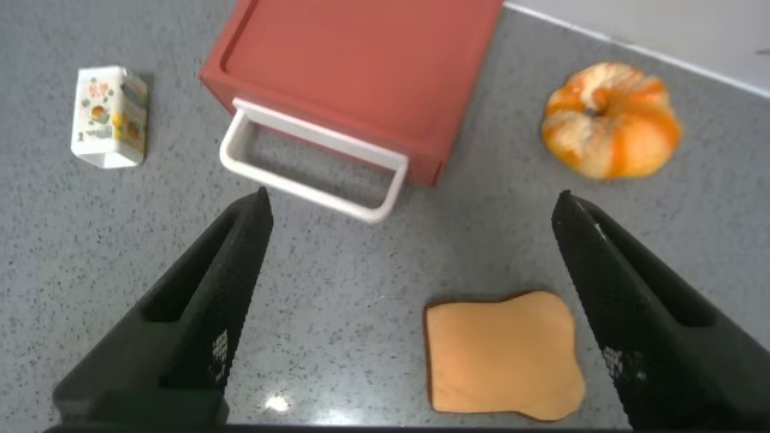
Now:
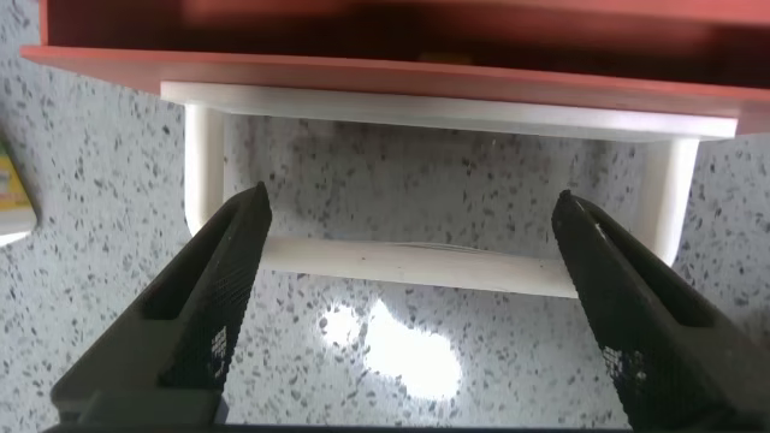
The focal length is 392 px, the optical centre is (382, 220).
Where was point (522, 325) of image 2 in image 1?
[341, 268]
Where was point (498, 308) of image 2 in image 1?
[332, 257]
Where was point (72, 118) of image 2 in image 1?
[179, 125]
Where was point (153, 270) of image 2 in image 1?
[182, 197]
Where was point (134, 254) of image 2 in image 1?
[177, 188]
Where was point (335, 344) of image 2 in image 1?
hidden
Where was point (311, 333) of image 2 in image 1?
hidden
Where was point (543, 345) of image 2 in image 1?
[348, 281]
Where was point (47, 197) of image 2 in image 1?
[151, 153]
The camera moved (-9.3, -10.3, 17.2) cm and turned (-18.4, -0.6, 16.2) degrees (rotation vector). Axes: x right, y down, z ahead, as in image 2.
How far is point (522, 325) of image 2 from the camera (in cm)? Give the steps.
Same point in image 1: (341, 268)
Lens distortion: small
Without the rotation = (341, 268) rotated by (18.4, 0.6, -16.2) degrees = (342, 152)
Parallax in x = 342 - 522 = -180 px
Pixels from centre = 342 - 382 = -40 px
Depth = (focal length * move right - pixels from centre * move ahead) / parallax = (392 * (-9.3) - (-40) * 17.2) / (-180) = (-3645.6 - (-688)) / (-180) = -2957.6 / (-180) = 16.4 cm
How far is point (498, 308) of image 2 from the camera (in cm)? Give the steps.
Same point in image 1: (332, 257)
Lens distortion: small
Without the rotation = (332, 257) rotated by (18.4, 0.6, -16.2) degrees = (330, 144)
Parallax in x = 330 - 498 = -168 px
Pixels from centre = 330 - 382 = -52 px
Depth = (focal length * move right - pixels from centre * move ahead) / parallax = (392 * (-9.3) - (-52) * 17.2) / (-168) = (-3645.6 - (-894.4)) / (-168) = -2751.2 / (-168) = 16.4 cm
